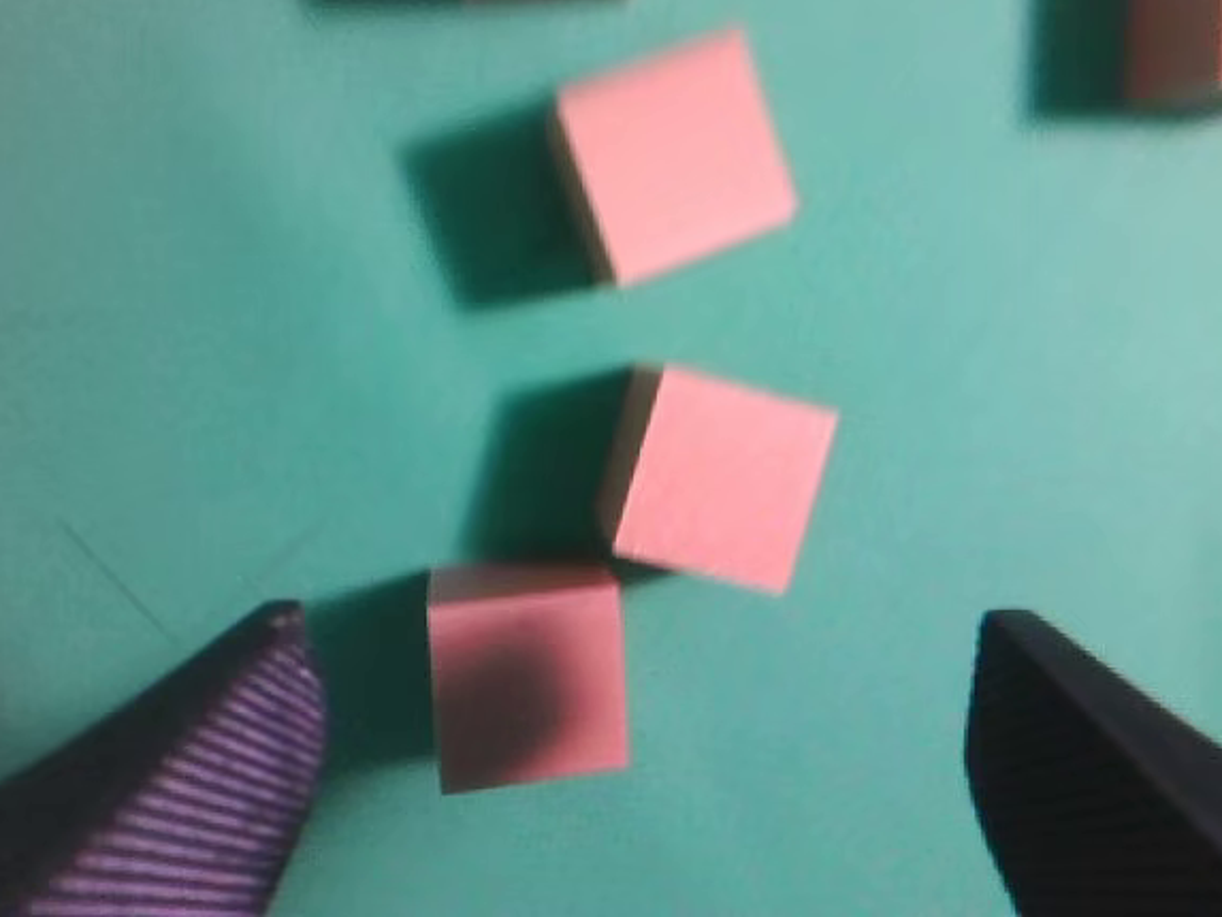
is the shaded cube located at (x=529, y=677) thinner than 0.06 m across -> yep
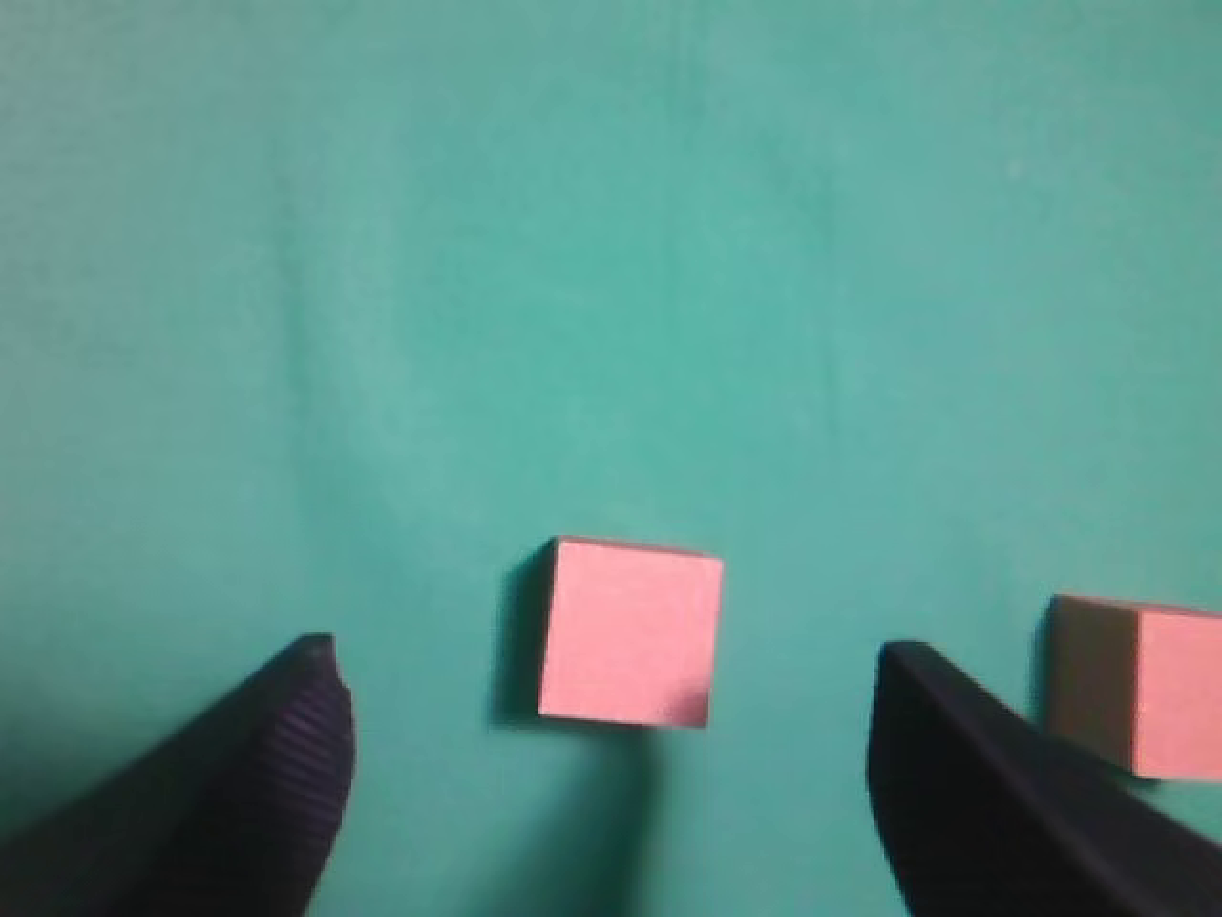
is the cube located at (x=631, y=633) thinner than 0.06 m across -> yep
